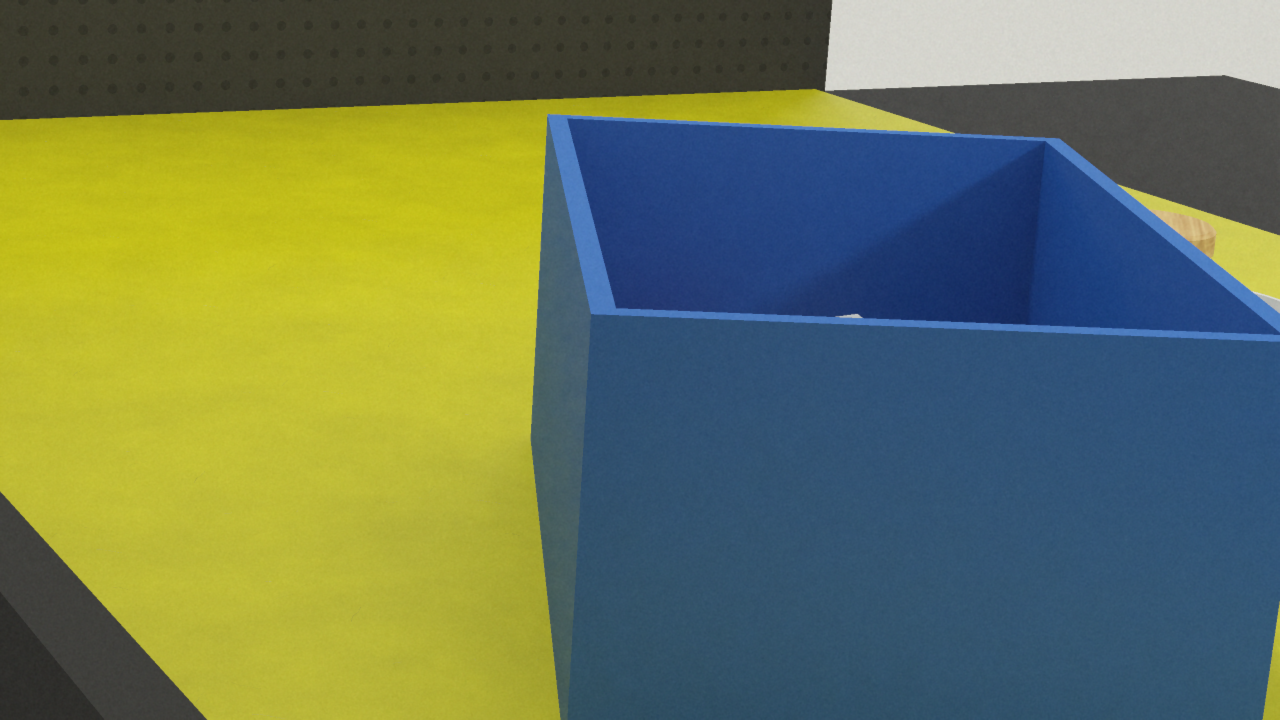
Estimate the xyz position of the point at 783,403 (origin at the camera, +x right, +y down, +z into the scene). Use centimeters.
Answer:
(5.1, 1.5, 85.5)

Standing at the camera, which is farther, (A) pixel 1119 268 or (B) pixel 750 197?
(B) pixel 750 197

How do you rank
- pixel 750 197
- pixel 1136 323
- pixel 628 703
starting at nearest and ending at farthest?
pixel 628 703, pixel 1136 323, pixel 750 197

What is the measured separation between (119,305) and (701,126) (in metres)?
0.430

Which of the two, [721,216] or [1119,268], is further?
[721,216]

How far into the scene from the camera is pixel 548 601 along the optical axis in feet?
3.387

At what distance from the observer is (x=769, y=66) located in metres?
2.331

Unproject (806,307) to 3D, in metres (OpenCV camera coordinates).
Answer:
(0.085, -0.027, 1.233)

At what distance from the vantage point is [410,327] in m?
1.443

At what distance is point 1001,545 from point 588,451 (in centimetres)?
15.5

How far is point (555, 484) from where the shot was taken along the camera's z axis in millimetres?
1014

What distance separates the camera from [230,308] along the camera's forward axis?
1458mm

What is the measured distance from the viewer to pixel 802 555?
2.861 feet

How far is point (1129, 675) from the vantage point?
0.895m

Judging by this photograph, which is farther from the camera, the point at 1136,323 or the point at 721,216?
the point at 721,216

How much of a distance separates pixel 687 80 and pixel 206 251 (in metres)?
0.796

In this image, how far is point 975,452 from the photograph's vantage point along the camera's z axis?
2.842ft

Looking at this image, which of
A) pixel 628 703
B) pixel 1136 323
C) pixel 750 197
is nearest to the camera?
pixel 628 703

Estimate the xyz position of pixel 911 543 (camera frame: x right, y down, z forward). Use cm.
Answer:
(9.8, 6.6, 87.4)

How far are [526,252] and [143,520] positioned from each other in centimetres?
58.0

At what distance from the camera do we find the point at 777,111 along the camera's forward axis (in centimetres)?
223.1

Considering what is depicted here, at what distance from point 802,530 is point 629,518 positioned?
0.063 m

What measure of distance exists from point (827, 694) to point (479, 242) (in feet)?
2.689
